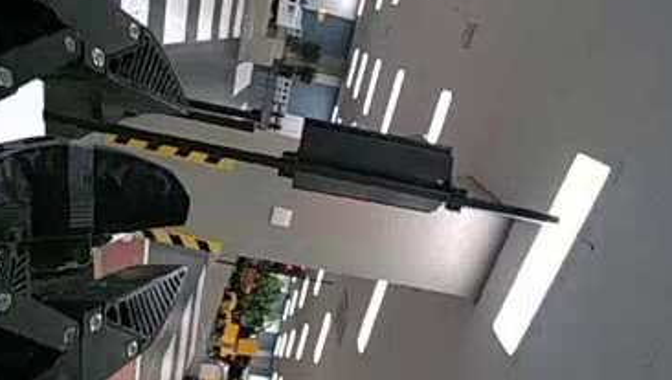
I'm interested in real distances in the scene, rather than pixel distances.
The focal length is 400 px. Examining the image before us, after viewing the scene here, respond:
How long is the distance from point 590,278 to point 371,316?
11.677 feet

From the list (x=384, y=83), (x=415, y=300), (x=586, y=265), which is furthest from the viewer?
(x=384, y=83)

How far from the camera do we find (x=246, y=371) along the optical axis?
9210 millimetres

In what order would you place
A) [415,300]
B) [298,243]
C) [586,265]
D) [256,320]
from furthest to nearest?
[256,320] > [415,300] > [298,243] > [586,265]

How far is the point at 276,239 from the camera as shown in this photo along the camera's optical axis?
257.1 cm

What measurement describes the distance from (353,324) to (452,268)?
3538 mm

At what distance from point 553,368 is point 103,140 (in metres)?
2.705

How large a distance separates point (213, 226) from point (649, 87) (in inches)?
94.61

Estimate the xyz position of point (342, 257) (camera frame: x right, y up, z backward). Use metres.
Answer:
(0.039, -0.451, -2.643)

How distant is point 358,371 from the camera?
5.221 meters

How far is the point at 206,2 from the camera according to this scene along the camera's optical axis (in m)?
3.574

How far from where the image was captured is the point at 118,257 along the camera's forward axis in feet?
9.700

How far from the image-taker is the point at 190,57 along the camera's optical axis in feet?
11.415

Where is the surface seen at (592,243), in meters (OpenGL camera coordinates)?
(1.238, -0.259, -1.962)

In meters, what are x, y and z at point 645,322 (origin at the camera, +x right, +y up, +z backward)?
(1.233, -0.529, -1.626)

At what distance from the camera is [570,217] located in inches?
83.55

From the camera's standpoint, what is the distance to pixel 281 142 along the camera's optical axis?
2621 millimetres

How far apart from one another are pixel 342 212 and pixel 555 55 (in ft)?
5.433

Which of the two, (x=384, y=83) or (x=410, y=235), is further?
(x=384, y=83)

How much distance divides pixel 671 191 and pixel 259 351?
9.444 meters

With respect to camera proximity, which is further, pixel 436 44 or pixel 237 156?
pixel 436 44

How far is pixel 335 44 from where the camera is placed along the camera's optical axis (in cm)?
1077.0

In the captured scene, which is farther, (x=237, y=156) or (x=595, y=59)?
(x=595, y=59)
